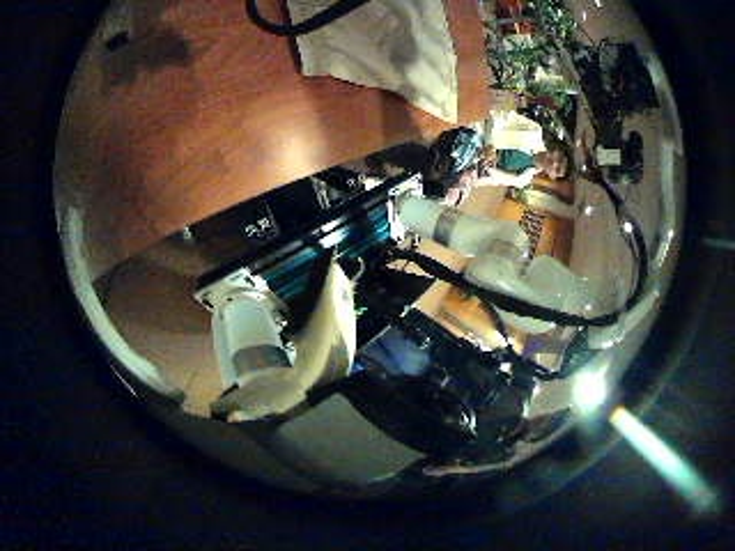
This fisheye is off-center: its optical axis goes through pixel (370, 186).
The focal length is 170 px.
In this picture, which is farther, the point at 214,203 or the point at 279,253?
the point at 279,253

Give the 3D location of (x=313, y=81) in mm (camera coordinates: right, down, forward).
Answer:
(-76, -141, 205)

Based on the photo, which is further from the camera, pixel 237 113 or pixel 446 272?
pixel 446 272

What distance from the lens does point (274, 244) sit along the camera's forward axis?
297mm

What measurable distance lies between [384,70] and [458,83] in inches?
12.09

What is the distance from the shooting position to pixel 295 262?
0.31 metres

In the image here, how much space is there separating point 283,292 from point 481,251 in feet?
1.33

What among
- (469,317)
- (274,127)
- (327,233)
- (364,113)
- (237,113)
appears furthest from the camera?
(469,317)

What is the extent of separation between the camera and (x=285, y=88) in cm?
18.7

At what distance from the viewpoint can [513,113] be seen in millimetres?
862

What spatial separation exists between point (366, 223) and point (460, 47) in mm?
587

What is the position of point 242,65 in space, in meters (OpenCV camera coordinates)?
(-0.150, -0.141, 0.145)

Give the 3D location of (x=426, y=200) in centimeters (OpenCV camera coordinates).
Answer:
(14.2, 3.8, 43.1)

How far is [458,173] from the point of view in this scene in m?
0.81

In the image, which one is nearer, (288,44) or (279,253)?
(288,44)

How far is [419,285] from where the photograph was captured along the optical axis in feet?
1.20

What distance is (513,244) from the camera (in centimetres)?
24.6

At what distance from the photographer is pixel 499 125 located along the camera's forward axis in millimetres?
900

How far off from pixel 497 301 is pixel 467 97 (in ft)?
1.81

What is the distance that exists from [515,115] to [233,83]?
1.34 meters

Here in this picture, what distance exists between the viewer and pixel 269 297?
277 mm

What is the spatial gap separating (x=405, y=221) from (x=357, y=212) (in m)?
0.14

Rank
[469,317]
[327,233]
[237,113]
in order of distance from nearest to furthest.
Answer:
[237,113], [327,233], [469,317]
